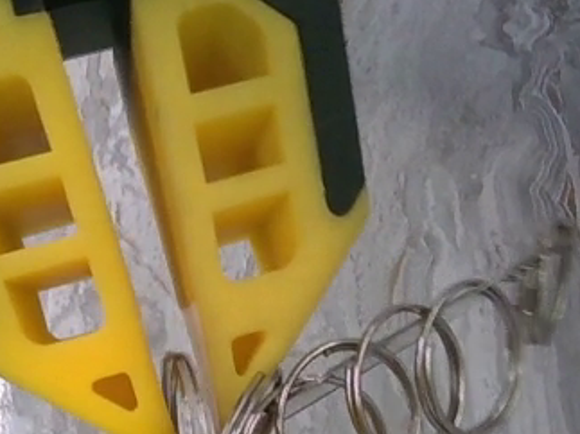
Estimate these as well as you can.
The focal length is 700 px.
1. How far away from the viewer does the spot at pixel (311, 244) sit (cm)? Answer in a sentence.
The range from the camera to the spot at pixel (311, 244) is 9.5 centimeters.
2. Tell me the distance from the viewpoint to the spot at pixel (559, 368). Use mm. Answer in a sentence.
In camera coordinates, the spot at pixel (559, 368) has a depth of 273 millimeters.
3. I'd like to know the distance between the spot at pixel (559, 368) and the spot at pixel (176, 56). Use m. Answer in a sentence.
The direct distance between the spot at pixel (559, 368) and the spot at pixel (176, 56) works out to 0.232 meters.
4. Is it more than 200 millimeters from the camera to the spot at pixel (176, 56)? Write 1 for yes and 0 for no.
0
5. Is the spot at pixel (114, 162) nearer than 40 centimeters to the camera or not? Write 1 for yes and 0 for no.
1
